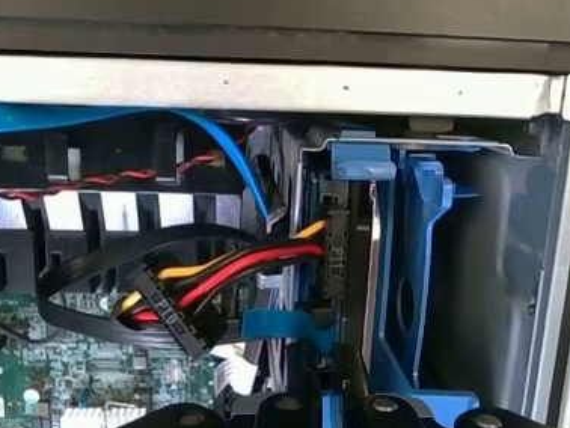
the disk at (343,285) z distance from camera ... 6.6 in
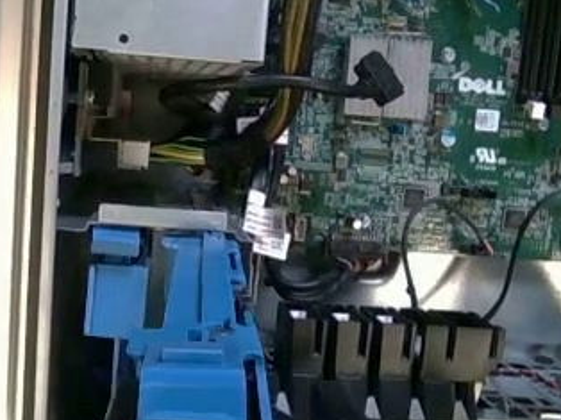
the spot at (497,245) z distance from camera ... 16.3 in
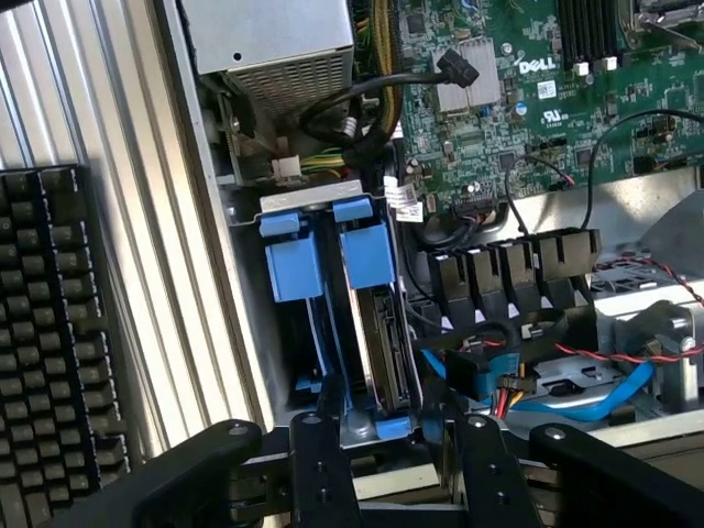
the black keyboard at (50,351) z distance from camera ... 12.7 in
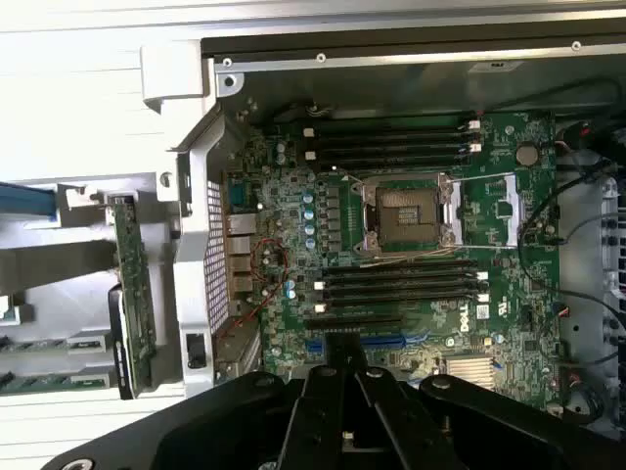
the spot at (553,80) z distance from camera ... 10.8 in
